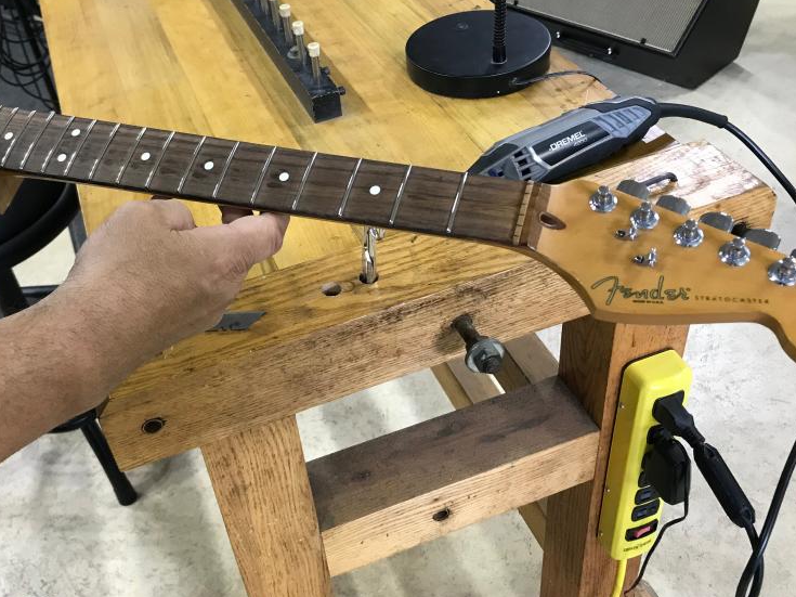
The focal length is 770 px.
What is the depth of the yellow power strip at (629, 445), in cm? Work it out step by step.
Opposite edges: (663, 350), (616, 561)
Physical size ~ 22.7 cm
Size in the image = sqrt((663 - 616)**2 + (561 - 350)**2) = 216 px
Depth = focal length * physical size / size in the image = 770 * 22.7 / 216 = 80.9 cm
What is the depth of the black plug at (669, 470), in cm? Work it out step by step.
Opposite edges: (667, 431), (667, 504)
Physical size ~ 7.1 cm
Size in the image = 504 - 431 = 73 px
Depth = focal length * physical size / size in the image = 770 * 7.1 / 73 = 74.9 cm
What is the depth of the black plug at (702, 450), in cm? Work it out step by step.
Opposite edges: (661, 398), (748, 527)
Physical size ~ 14.2 cm
Size in the image = sqrt((748 - 661)**2 + (527 - 398)**2) = 156 px
Depth = focal length * physical size / size in the image = 770 * 14.2 / 156 = 70.1 cm
